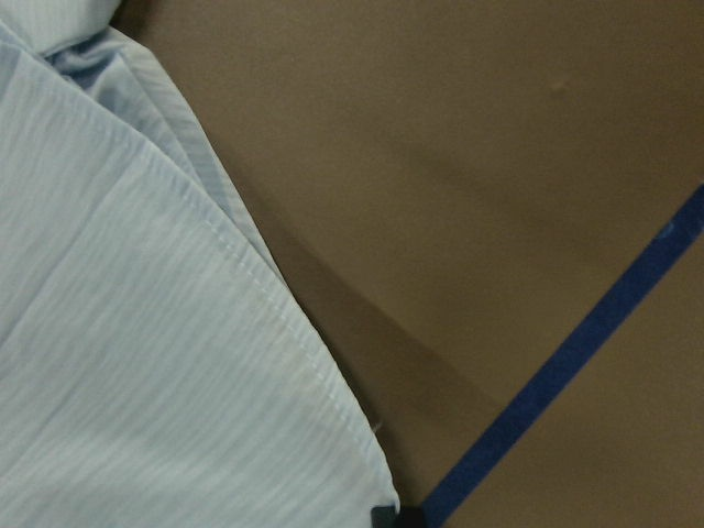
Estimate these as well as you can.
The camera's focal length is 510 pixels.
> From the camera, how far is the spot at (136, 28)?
about 18.7 centimeters
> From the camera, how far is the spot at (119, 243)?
about 18.4 centimeters
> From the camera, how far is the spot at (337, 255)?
about 17.8 centimeters
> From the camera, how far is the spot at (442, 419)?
about 17.4 centimeters
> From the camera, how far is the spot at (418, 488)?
about 17.6 centimeters
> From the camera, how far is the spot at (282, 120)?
about 18.0 centimeters
